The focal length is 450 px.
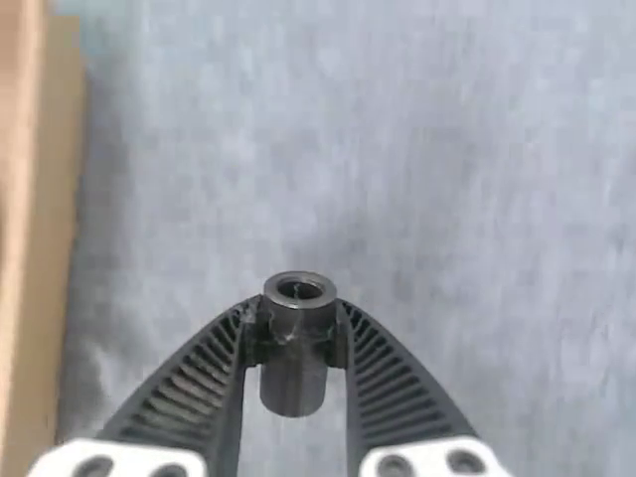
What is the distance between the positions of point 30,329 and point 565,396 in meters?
0.198

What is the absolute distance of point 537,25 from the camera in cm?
24.6

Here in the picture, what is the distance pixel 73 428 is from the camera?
16.0 cm

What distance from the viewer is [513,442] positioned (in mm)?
176

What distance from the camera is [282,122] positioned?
209 millimetres

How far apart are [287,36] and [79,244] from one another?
137 mm

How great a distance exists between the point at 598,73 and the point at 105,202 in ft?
0.840

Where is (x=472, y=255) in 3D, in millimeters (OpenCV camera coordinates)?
(64, 7, 199)

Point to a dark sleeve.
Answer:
(295,359)

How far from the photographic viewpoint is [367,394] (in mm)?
92

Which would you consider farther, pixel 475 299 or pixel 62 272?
pixel 475 299

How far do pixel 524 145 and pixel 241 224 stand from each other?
14.2 centimetres

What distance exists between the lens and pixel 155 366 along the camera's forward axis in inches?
6.66

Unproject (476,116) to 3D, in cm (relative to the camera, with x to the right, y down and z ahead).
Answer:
(7.4, -6.1, 22.3)

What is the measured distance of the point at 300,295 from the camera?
0.124 meters

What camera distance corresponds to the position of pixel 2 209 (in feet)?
0.577

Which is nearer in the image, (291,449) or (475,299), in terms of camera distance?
(291,449)

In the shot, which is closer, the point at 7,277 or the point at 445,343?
the point at 7,277
